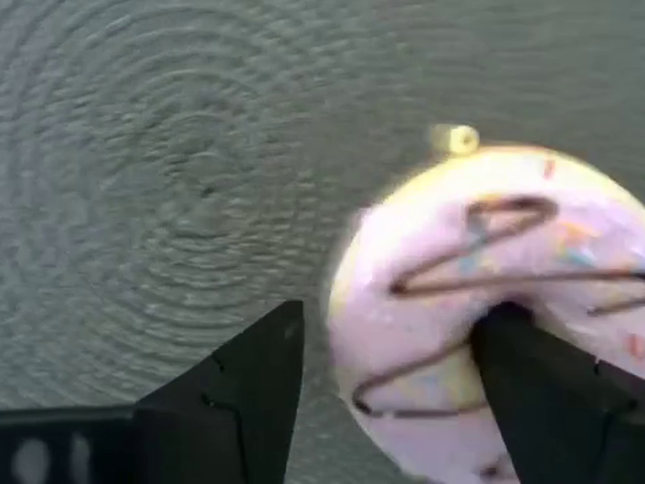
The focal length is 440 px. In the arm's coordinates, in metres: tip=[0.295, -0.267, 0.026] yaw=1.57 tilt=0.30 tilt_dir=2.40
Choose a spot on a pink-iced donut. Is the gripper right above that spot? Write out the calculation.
Pink-iced donut: at (566, 256)
Spot straight below the gripper: (394, 322)
Gap right in the picture ≈ 0.035 m
Gap up in the picture ≈ 0.018 m
Picture right, in the arm's axes = (cos(yaw), sin(yaw)) = (cos(1.57), sin(1.57)) = (0.001, 1.000)
Picture up, in the arm's axes = (-sin(yaw), cos(yaw)) = (-1.000, 0.001)
Move = gap right · picture right + gap up · picture up = 0.035 · (0.001, 1.000) + 0.018 · (-1.000, 0.001) = (-0.018, 0.035) m
Target = tip + move = (0.295, -0.267) + (-0.018, 0.035) = (0.277, -0.232) m
Length of the move = √((-0.018)² + 0.035²) = 0.039 m
Lined up (within 0.02 m)? 0.039 ≥ 0.02, so no
